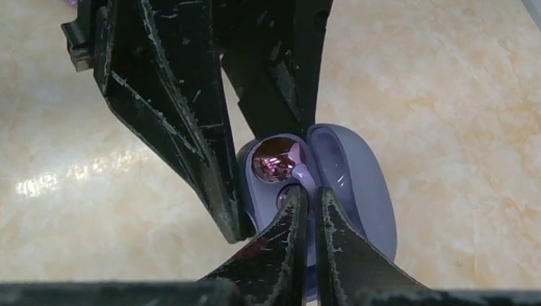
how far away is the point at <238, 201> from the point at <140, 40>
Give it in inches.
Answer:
My estimate is 2.6 in.
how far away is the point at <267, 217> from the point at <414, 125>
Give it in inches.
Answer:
My estimate is 15.6 in.
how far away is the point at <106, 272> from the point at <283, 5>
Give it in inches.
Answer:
My estimate is 13.9 in.
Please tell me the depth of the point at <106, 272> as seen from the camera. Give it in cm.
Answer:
43.1 cm or so.
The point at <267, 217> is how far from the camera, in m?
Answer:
It's roughly 0.151 m from the lens.
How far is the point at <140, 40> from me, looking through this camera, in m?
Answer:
0.156 m, roughly.
